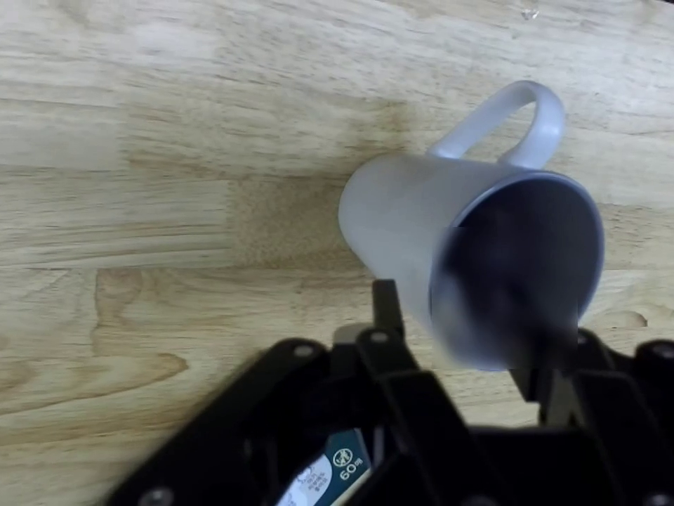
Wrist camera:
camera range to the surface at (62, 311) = 10.8 inches
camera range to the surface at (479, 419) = 15.7 inches
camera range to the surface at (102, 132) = 10.1 inches
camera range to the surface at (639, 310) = 16.6 inches
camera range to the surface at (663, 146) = 14.8 inches
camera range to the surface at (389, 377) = 4.0 inches
